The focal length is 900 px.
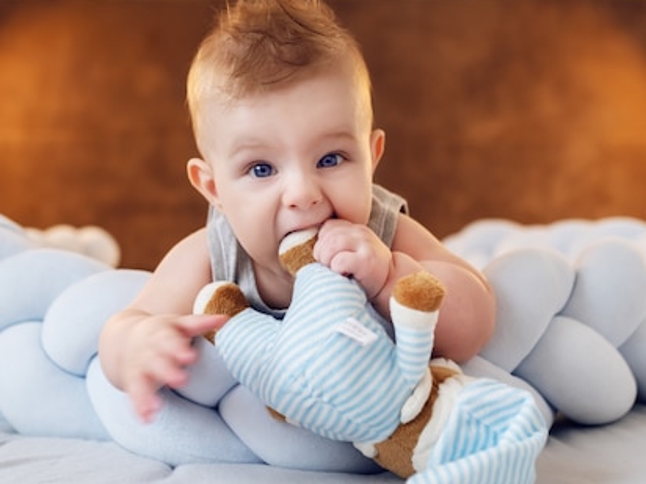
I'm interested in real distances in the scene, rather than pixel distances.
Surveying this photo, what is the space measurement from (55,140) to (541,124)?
1484mm

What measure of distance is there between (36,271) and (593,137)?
2.11 metres

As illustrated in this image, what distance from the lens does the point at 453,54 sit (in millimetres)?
2741

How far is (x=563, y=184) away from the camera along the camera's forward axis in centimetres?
276

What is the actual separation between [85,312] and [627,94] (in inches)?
88.1

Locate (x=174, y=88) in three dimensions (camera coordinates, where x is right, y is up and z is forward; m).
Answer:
(-0.45, 0.47, 2.71)

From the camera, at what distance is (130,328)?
2.78ft

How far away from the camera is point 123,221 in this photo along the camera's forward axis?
8.91 feet

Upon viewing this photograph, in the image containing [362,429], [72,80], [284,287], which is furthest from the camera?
[72,80]

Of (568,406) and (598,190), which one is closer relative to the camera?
(568,406)

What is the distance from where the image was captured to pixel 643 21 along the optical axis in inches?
109

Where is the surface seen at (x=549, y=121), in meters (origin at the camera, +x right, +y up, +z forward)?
(0.69, 0.37, 2.76)

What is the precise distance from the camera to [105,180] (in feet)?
8.87

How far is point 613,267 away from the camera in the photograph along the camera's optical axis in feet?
3.44

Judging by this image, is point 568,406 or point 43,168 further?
point 43,168

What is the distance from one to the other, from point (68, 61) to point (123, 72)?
171mm

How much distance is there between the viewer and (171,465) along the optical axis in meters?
0.87

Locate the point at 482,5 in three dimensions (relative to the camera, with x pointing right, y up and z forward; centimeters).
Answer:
(48, 72, 275)

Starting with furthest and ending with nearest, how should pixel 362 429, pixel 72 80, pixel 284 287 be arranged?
pixel 72 80 → pixel 284 287 → pixel 362 429

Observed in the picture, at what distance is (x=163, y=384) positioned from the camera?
83 centimetres

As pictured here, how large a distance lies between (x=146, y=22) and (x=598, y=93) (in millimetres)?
1394

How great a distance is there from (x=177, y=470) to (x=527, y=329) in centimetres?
39
